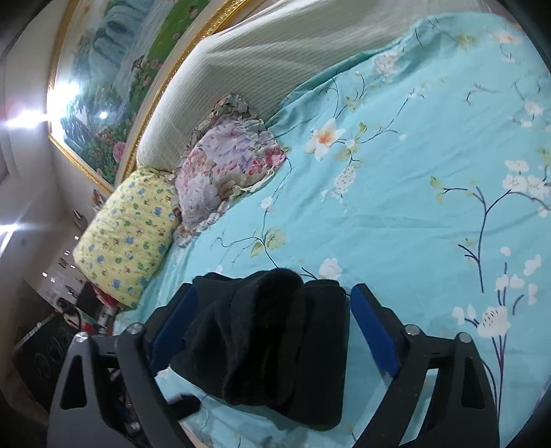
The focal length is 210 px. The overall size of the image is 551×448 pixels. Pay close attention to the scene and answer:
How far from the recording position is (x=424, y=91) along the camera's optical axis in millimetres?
221

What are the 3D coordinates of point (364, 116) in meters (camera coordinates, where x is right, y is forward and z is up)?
(0.169, 0.331, 0.207)

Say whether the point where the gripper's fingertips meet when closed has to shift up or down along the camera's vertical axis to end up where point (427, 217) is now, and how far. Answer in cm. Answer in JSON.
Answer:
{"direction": "up", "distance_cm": 4.6}

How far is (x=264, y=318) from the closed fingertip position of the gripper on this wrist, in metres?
0.032

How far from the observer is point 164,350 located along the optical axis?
0.071m

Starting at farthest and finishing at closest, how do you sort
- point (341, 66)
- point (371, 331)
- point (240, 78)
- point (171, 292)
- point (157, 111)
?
1. point (157, 111)
2. point (171, 292)
3. point (240, 78)
4. point (341, 66)
5. point (371, 331)

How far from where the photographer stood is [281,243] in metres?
0.316

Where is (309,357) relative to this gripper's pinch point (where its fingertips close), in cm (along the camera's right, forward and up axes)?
(2.5, 0.4, -5.8)

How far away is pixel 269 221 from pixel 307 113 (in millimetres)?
287

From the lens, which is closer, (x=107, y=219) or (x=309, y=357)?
(x=309, y=357)

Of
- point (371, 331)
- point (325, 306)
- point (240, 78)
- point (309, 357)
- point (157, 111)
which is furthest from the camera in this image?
point (157, 111)

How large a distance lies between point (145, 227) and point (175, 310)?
70.9 cm

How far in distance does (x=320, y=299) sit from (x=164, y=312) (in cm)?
12.1

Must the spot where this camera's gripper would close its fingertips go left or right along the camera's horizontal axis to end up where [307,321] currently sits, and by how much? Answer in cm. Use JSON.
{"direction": "right", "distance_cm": 2.5}

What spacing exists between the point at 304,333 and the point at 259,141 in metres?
0.489

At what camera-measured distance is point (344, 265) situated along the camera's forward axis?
0.211 m

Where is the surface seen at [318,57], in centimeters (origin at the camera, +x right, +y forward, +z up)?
(10.9, 38.6, 41.7)

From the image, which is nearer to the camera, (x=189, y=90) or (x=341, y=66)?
(x=341, y=66)

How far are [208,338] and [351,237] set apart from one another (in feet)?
0.589

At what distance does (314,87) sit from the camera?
17.20 inches

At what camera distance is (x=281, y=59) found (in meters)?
0.406

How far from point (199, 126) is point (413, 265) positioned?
2.095 feet

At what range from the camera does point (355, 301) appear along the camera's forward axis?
0.354 ft

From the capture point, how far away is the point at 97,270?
53.7 centimetres

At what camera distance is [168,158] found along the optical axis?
27.42 inches

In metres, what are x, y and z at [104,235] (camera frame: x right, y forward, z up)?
(-0.631, 0.605, -0.030)

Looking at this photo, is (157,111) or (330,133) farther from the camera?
(157,111)
